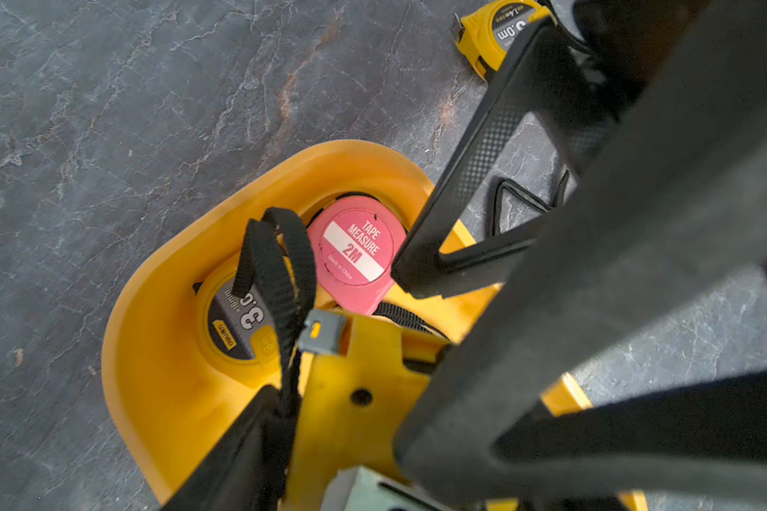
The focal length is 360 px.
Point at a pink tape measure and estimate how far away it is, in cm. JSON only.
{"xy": [356, 235], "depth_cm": 20.4}
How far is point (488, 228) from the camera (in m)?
0.242
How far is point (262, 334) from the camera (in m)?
0.179
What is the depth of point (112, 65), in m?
0.230
